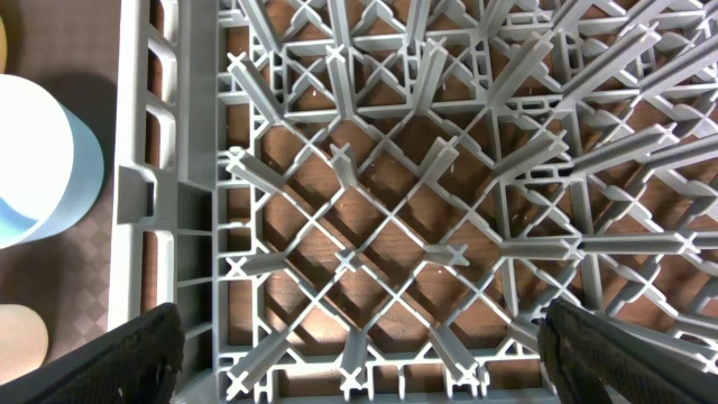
<question>depth of the dishwasher rack at (370, 225)</question>
<answer>25.8 cm</answer>
<question>Left/right offset of the dishwasher rack at (370, 225) with respect to the end effector?</question>
<answer>1.0 cm right</answer>
